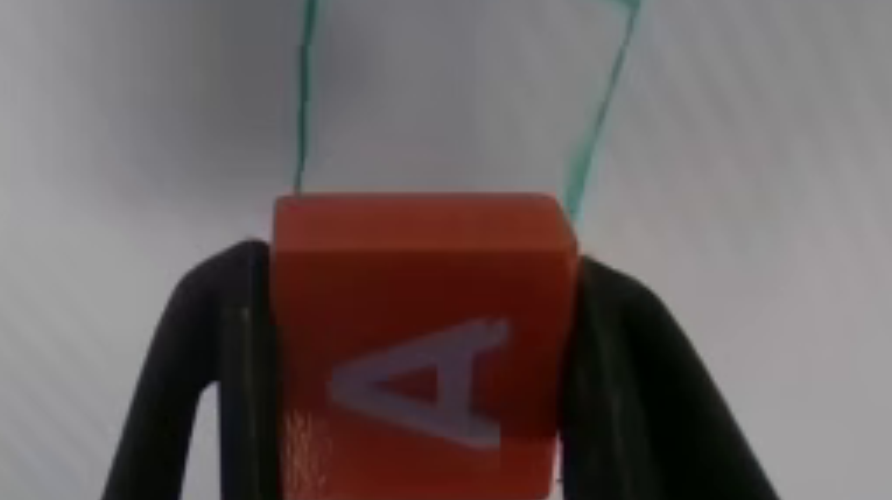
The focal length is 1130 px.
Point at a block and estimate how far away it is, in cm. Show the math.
Pixel: (421, 281)
Edge pixels: (281, 347), (564, 347)
Size in the image = 564 − 281 = 283 px
Actual size ≈ 2.7 cm
Distance from the camera = focal length × actual size ÷ size in the image = 1130 × 2.7 ÷ 283 = 10.8 cm
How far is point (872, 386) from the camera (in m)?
0.17
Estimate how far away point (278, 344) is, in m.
0.11
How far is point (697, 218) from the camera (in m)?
0.16
